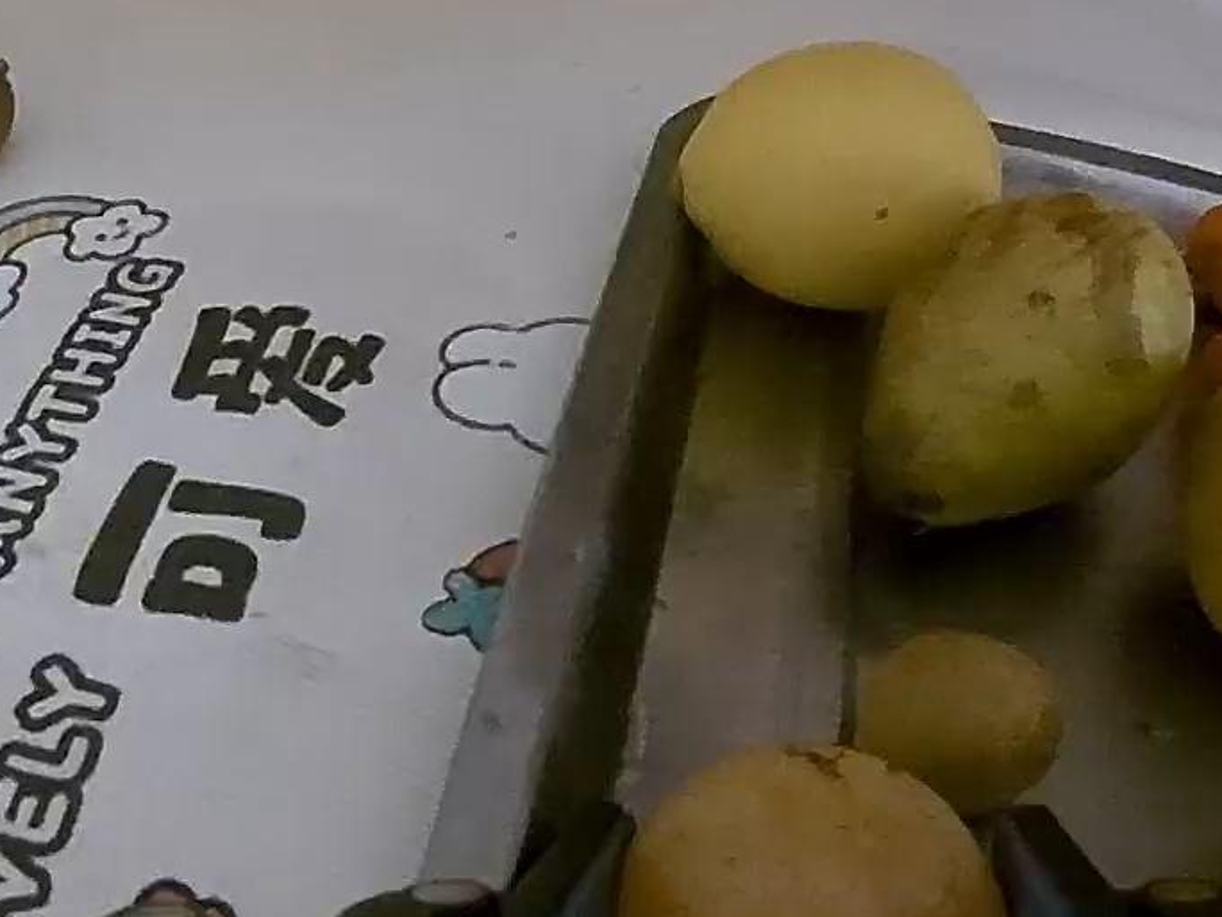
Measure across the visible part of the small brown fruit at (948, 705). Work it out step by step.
Physical size ≈ 3.0 cm
Opposite edges: (868, 655), (1049, 769)
Size in the image = sqrt((1049 - 868)^2 + (769 - 655)^2) = 214 px
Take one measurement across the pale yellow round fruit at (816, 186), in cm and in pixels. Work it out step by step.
Physical size ≈ 6.0 cm
Opposite edges: (723, 267), (951, 71)
Size in the image = sqrt((951 - 723)^2 + (267 - 71)^2) = 301 px
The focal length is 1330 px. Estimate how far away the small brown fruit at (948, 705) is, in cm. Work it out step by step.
Distance from the camera = focal length * physical size / size in the image = 1330 * 3.0 / 214 = 18.6 cm
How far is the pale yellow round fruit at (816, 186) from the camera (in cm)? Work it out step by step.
Distance from the camera = focal length * physical size / size in the image = 1330 * 6.0 / 301 = 26.5 cm
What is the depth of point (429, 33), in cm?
33.1
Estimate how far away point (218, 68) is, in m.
0.299
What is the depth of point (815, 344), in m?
0.264
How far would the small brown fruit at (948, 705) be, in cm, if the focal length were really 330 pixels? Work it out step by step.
Distance from the camera = focal length * physical size / size in the image = 330 * 3.0 / 214 = 4.6 cm
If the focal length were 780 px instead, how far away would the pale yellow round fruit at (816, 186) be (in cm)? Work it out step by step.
Distance from the camera = focal length * physical size / size in the image = 780 * 6.0 / 301 = 15.5 cm
